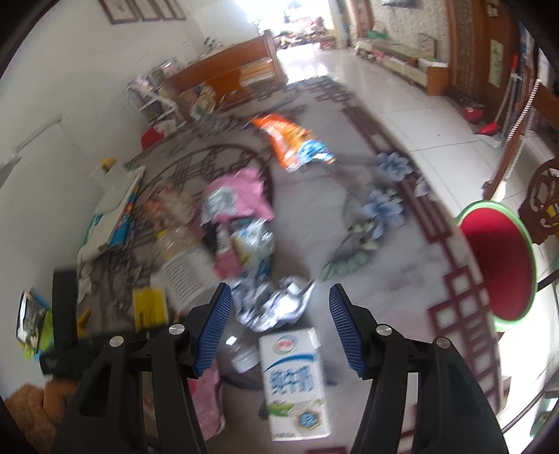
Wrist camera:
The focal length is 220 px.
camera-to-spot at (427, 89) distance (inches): 59.4
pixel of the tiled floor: (402, 91)
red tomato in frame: NO.
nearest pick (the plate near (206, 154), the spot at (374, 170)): No plate in view.
